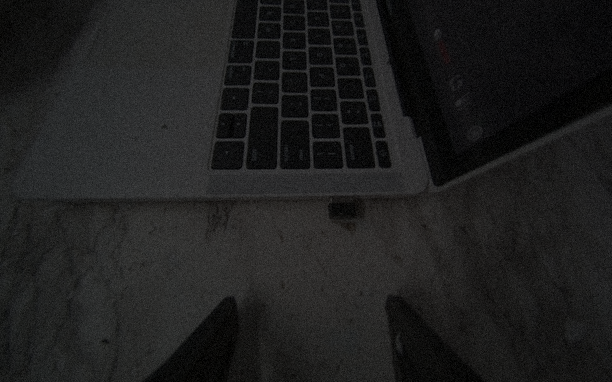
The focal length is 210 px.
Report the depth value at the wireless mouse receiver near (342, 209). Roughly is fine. Somewhere near 4 inches.
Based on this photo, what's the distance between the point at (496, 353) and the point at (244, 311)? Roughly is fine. It's about 5 inches.
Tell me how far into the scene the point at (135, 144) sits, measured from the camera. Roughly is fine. 5 inches or so.
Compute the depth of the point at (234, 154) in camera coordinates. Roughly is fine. The point at (234, 154) sits about 5 inches away.
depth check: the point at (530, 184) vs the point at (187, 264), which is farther The point at (530, 184), it's more distant.
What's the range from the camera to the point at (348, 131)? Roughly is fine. Approximately 5 inches.
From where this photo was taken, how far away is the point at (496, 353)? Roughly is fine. About 4 inches.
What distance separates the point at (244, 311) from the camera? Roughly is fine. Estimated at 4 inches.
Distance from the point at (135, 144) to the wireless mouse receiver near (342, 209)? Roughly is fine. Around 5 inches.
